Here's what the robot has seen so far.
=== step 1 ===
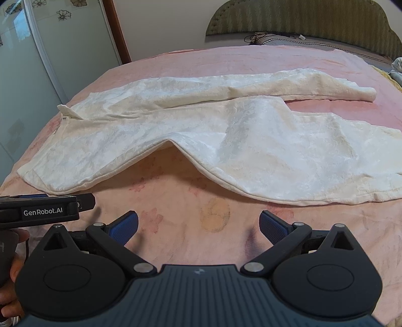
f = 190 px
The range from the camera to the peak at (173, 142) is 19 cm.
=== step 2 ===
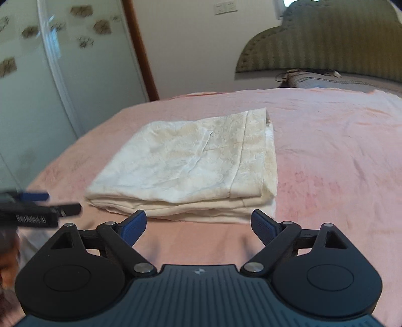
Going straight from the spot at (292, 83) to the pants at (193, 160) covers 102 cm.
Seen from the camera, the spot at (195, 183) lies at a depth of 24 cm.
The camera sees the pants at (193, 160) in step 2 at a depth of 28 cm.
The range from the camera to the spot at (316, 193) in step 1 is 19 cm.
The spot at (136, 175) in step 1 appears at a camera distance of 25 cm.
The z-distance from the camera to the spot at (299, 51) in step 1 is 58 cm.
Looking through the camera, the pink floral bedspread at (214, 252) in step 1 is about 17 cm away.
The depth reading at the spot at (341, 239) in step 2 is 7 cm.
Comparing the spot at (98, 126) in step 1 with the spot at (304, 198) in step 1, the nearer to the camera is the spot at (304, 198) in step 1.
